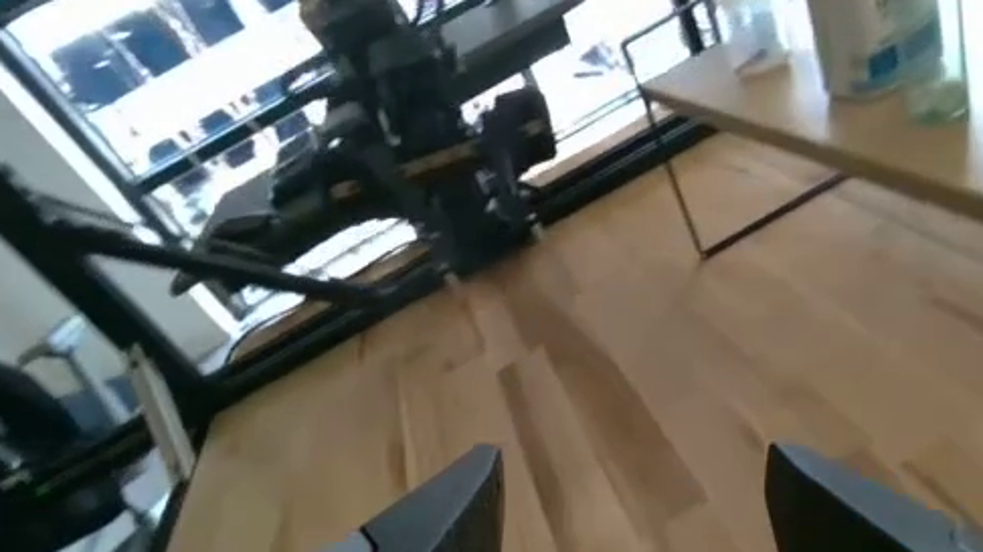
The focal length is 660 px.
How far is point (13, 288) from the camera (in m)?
2.109
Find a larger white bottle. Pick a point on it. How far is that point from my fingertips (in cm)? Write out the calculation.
Where the fingertips would meet: pixel (645, 470), depth ≈ 10.9 cm
Larger white bottle: pixel (878, 35), depth ≈ 27.6 cm
Forward = object depth - fingertip depth = 27.6 - 10.9 = 16.7 cm
Right of the fingertips ≈ 11.6 cm
Down from the fingertips ≈ -15.6 cm
Total distance = √(forward² + right² + down²) = √(16.7² + 11.6² + (-15.6)²) = 25.6 cm
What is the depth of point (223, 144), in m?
3.016
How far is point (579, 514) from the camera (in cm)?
37.8
